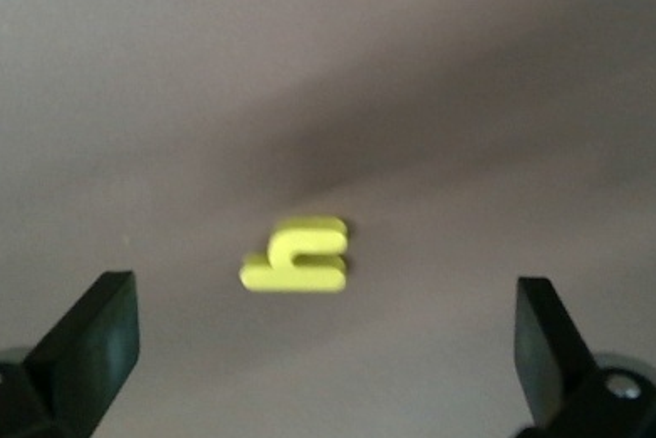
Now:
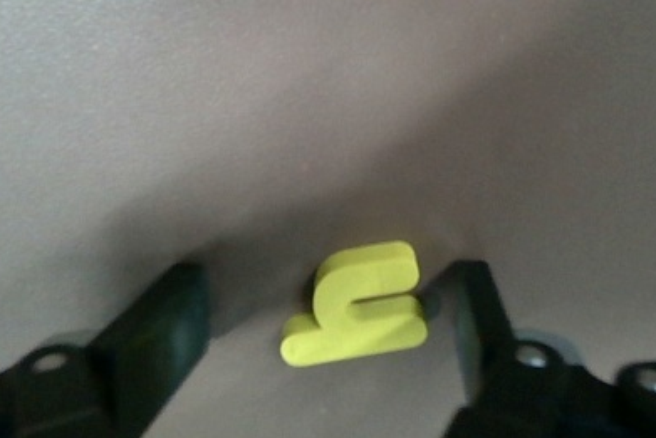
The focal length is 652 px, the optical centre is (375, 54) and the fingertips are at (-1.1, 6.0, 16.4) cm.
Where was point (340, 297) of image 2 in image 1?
[287, 249]
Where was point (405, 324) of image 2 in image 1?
[331, 275]
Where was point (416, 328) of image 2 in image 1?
[338, 279]
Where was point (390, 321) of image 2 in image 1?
[321, 271]
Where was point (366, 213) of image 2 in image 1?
[315, 188]
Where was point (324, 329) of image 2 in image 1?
[273, 268]
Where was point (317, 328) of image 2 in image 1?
[269, 266]
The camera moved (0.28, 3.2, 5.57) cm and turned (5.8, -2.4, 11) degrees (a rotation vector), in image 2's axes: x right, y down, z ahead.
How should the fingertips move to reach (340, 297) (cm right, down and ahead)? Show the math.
Match in image 1: (287, 249)
Lens distortion: small
Without the rotation = (287, 249) rotated by (-5.8, 2.4, -11) degrees = (358, 333)
Disparity in y = 333 - 297 = 36 px
Pixels from centre = 333 - 54 = 279 px
Depth = (focal length × move down - pixels from centre × move ahead) / disparity = (652 × 3.2 - 279 × 5.57) / 36 = (2086.4 - 1554.03) / 36 = 532.37 / 36 = 14.8 cm
Right of the camera = (x - centre x) × depth / focal length = (340 - 375) × 14.8 / 652 = -0.8 cm
Down from the camera = (y - centre y) × depth / focal length = (297 - 54) × 14.8 / 652 = 5.5 cm
From the fingertips = (right, down, depth) - fingertips = (-0.8, 5.5, 14.8) - (-1.1, 6.0, 16.4) = (0.3, -0.5, -1.6) cm
Is that point where the fingertips would close? yes
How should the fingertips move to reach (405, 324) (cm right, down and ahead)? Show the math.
Match in image 1: (331, 275)
Lens distortion: small
Without the rotation = (331, 275) rotated by (-5.8, 2.4, -11) degrees = (408, 353)
Disparity in y = 353 - 324 = 29 px
Pixels from centre = 353 - 54 = 299 px
Depth = (focal length × move down - pixels from centre × move ahead) / disparity = (652 × 3.2 - 299 × 5.57) / 29 = (2086.4 - 1665.43) / 29 = 420.97 / 29 = 14.5 cm
Right of the camera = (x - centre x) × depth / focal length = (405 - 375) × 14.5 / 652 = 0.7 cm
Down from the camera = (y - centre y) × depth / focal length = (324 - 54) × 14.5 / 652 = 6.0 cm
From the fingertips = (right, down, depth) - fingertips = (0.7, 6.0, 14.5) - (-1.1, 6.0, 16.4) = (1.8, 0.0, -1.9) cm
Is that point where the fingertips would close? yes
